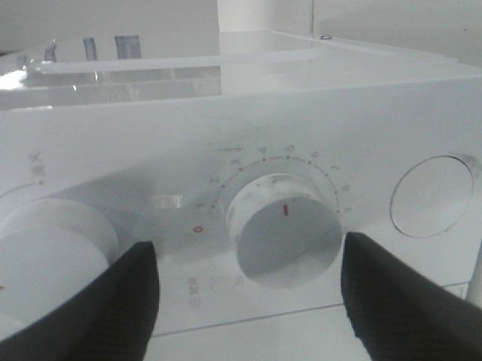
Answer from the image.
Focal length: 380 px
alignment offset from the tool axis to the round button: 7.4 cm right, 1.0 cm up
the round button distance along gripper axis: 2.9 cm
